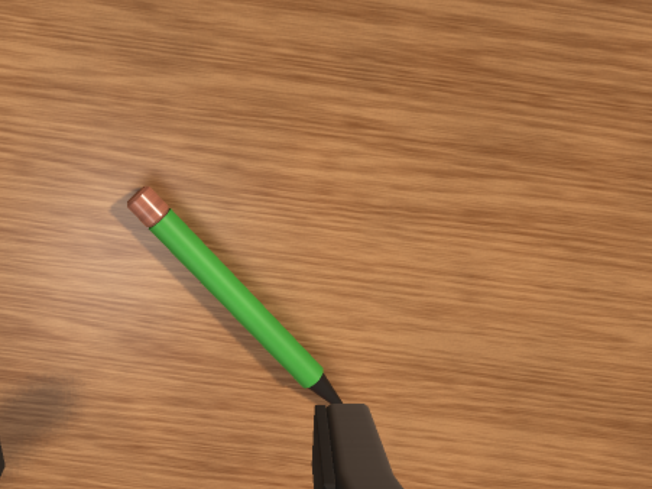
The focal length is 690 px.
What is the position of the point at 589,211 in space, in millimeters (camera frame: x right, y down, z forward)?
(83, -10, 224)

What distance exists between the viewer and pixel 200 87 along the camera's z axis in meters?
0.204

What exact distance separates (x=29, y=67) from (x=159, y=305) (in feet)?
0.285

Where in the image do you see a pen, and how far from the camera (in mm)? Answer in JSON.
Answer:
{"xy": [230, 291], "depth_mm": 220}

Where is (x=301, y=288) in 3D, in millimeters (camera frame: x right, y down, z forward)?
(-8, 15, 231)

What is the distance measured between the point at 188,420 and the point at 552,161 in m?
0.153

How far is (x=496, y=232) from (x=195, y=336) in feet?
0.349

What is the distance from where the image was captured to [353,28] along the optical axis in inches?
7.84

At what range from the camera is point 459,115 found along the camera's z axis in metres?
0.210

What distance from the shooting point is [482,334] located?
24.0 centimetres

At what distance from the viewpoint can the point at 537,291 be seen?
234mm

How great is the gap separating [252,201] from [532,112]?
0.090m

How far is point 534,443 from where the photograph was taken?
0.258 m

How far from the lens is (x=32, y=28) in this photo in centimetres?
19.5

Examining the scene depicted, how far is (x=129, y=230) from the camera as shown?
220mm
